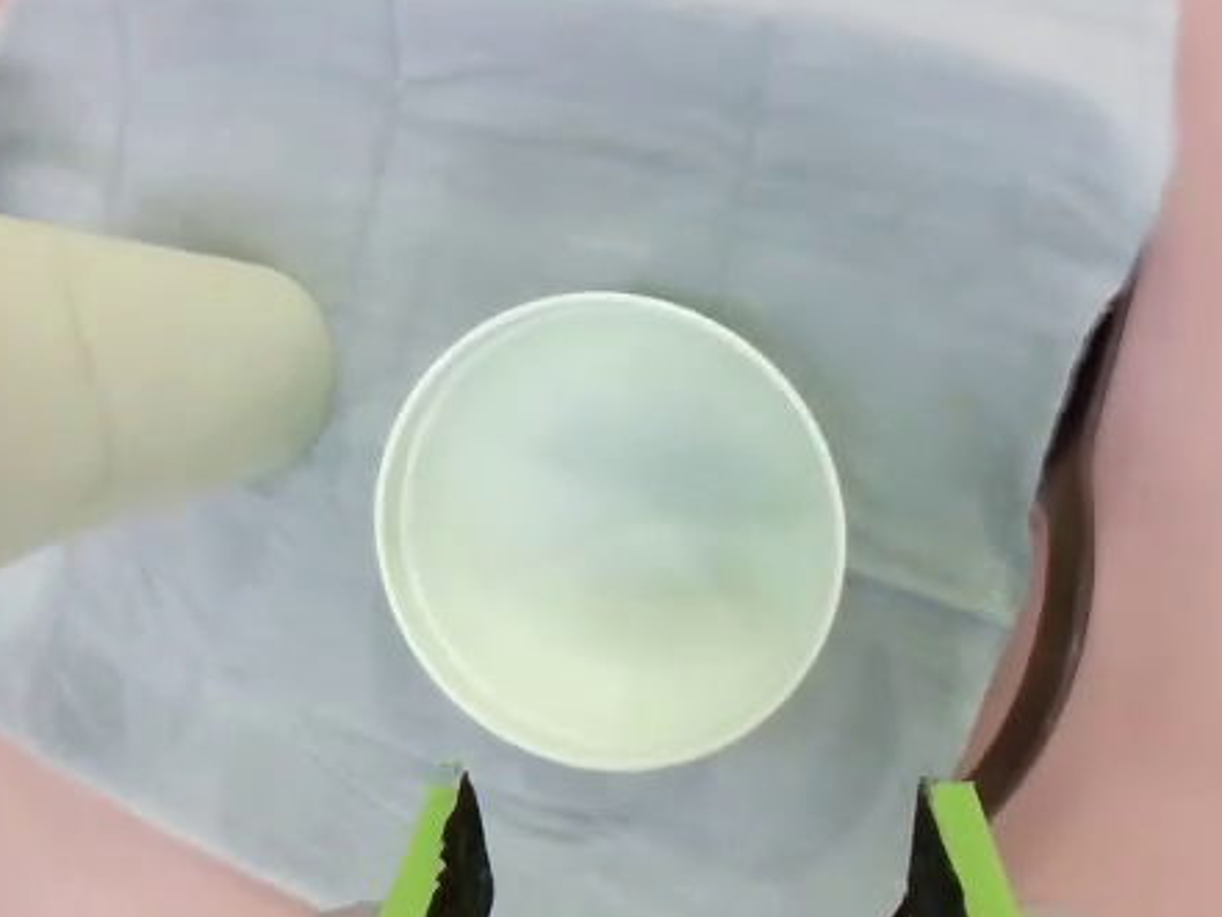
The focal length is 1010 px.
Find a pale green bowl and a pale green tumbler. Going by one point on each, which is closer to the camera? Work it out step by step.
Pale green bowl: pixel (613, 530), depth ≈ 27.0 cm
Pale green tumbler: pixel (37, 400), depth ≈ 16.5 cm
Comparison: 16.5 < 27.0
Closer: pale green tumbler
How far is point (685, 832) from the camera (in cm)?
29.4
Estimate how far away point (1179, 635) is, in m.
0.260
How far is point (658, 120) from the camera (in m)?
0.251
